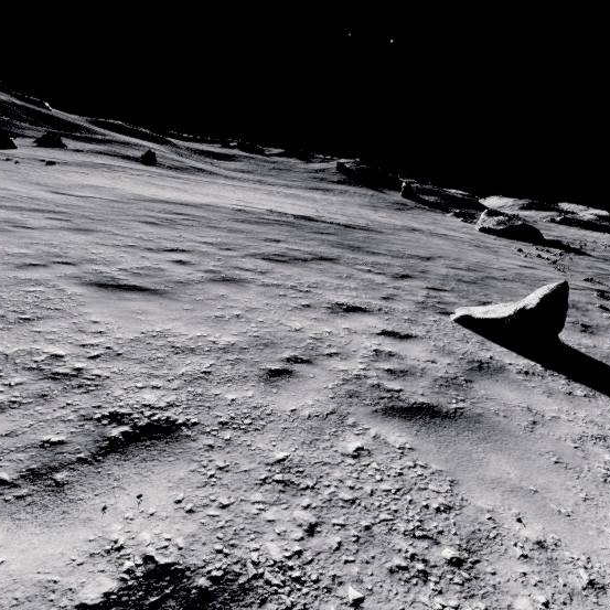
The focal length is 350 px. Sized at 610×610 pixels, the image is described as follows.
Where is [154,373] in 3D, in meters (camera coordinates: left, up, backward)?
(1.28, -0.57, -3.05)

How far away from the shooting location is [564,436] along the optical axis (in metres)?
3.34

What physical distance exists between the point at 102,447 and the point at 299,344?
231 cm

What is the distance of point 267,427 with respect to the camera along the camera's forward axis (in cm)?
265

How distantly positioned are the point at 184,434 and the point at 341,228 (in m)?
15.4

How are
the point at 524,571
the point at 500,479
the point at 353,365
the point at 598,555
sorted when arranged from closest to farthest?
1. the point at 524,571
2. the point at 598,555
3. the point at 500,479
4. the point at 353,365

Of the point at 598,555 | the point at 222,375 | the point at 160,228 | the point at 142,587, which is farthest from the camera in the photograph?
the point at 160,228

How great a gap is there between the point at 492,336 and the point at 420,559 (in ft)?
15.8

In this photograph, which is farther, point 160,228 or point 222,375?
point 160,228

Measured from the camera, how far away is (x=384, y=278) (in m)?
8.74

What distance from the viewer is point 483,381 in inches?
164

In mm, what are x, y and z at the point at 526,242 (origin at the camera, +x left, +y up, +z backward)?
(-21148, 6070, -33234)

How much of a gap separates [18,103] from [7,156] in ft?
156

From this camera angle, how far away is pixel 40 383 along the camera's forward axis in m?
2.65

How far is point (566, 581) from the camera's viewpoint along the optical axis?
1928 mm

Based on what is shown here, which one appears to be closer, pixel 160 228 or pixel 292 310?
pixel 292 310

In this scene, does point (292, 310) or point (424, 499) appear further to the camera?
point (292, 310)

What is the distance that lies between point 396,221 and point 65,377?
90.8 feet

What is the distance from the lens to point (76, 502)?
1.83 meters

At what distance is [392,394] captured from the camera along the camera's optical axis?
136 inches

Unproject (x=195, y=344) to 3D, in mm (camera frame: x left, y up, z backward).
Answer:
(1125, -400, -3676)

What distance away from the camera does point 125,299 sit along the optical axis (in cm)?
448

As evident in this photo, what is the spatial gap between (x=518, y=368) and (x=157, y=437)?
14.9 feet
